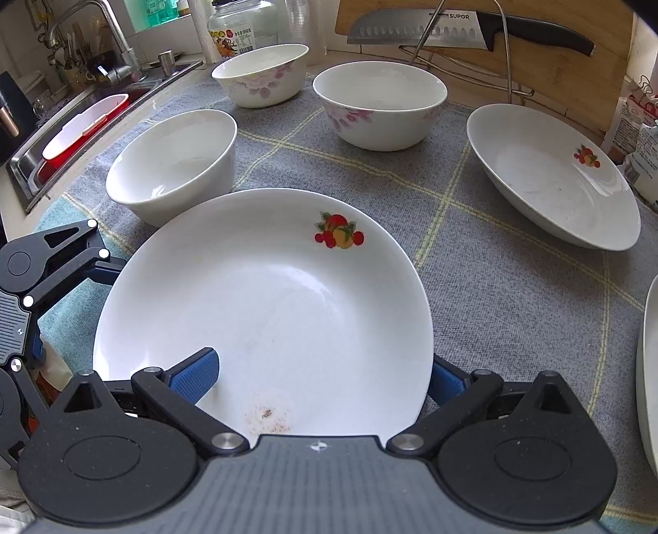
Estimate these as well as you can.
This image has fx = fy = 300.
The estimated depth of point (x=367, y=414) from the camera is 0.128 m.
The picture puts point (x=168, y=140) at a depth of 0.224 m.
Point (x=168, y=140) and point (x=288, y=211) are 0.145 m apart.
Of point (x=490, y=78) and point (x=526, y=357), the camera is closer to point (x=526, y=357).
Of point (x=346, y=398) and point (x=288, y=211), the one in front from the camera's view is point (x=346, y=398).
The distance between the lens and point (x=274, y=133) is 0.272 m.
